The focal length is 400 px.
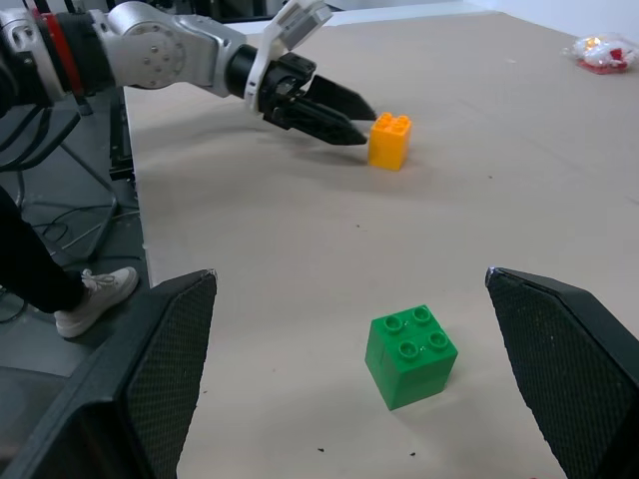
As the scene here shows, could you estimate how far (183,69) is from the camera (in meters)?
0.339

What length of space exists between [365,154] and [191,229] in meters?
0.179

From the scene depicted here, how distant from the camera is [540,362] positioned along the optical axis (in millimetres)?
79

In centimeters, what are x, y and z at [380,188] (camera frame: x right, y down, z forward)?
(5.5, -4.3, 33.7)

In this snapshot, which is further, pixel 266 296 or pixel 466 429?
pixel 266 296

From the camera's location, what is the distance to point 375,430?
18.5 centimetres

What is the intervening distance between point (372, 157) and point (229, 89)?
14.6 cm

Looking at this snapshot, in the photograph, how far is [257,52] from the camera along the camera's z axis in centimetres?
34.4

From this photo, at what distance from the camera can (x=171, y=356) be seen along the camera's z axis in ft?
0.231

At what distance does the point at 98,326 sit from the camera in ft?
3.670

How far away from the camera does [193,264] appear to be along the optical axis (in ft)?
0.879

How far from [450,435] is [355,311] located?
0.082 meters

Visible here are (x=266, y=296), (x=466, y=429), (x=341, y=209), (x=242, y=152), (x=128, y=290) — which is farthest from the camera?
(x=128, y=290)

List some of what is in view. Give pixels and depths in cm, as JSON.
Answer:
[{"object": "green cube", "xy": [409, 356], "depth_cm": 17.3}]

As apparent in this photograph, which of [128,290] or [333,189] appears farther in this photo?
[128,290]

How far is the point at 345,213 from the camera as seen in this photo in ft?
1.020

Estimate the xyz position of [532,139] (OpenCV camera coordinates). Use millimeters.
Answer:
(226, -104, 411)

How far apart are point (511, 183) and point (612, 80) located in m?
0.348
